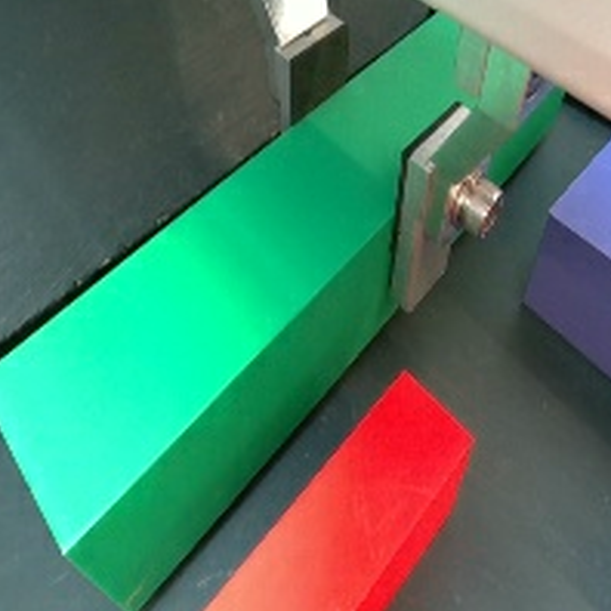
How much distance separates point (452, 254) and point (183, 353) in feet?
0.327

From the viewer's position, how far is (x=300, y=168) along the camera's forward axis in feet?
0.475

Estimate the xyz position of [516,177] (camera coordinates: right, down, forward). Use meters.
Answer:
(0.084, -0.038, 0.188)

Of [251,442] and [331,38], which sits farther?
[331,38]

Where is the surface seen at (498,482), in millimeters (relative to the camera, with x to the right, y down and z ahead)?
(52, 36, 127)

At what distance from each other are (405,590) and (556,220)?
87 mm

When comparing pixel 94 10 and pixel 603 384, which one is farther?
pixel 94 10

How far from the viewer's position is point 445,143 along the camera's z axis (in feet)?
0.401

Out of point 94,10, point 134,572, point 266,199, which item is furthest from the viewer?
point 94,10

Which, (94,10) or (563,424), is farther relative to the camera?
(94,10)

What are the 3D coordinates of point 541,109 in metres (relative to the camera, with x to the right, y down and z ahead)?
(0.093, -0.058, 0.186)

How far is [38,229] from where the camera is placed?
155mm

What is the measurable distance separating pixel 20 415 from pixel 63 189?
69mm

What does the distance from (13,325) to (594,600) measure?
17.1cm

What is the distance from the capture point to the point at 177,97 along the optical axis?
6.95 inches

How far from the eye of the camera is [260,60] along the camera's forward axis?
0.633 feet

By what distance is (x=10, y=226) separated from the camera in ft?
0.496

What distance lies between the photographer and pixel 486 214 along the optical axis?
11.7cm

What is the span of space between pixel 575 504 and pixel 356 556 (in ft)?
0.228

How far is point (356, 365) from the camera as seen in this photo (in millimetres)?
149

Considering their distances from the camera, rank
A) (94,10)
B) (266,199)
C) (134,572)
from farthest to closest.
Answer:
1. (94,10)
2. (266,199)
3. (134,572)

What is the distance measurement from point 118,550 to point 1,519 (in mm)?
46

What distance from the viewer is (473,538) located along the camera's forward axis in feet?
0.396
